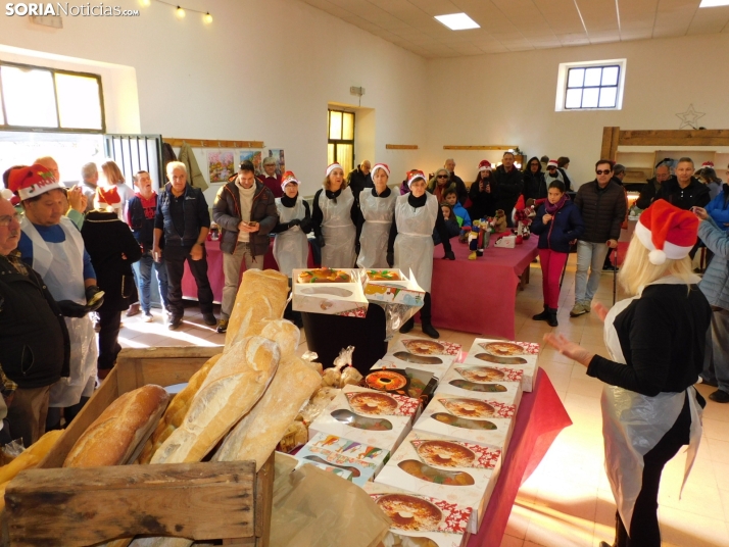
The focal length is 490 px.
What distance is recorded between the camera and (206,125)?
5.95 m

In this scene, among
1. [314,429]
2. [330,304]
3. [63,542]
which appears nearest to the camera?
[63,542]

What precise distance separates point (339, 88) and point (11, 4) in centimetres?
505

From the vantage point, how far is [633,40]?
9398mm

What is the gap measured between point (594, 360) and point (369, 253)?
10.5ft

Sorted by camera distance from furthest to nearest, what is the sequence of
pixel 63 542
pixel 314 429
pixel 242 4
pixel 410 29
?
1. pixel 410 29
2. pixel 242 4
3. pixel 314 429
4. pixel 63 542

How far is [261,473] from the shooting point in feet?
2.57

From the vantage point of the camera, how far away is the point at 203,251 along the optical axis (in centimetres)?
455

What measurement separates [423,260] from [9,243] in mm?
3025

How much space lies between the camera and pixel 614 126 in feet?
32.4

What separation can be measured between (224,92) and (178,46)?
31.2 inches

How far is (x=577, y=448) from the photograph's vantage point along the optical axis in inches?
111

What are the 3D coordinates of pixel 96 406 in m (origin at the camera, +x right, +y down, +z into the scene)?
(-0.56, 0.28, 1.02)

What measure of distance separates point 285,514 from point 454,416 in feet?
2.13

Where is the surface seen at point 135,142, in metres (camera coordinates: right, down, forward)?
(-2.43, -1.39, 5.15)

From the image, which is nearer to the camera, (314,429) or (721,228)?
(314,429)

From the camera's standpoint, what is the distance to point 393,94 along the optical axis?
33.6 ft

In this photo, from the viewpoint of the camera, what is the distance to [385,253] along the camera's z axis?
188 inches

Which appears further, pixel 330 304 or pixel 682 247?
pixel 330 304

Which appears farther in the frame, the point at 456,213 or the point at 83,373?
the point at 456,213

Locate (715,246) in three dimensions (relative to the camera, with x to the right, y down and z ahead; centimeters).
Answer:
(232, -18, 322)

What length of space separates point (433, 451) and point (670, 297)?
0.95m

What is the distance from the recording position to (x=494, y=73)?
35.9 ft
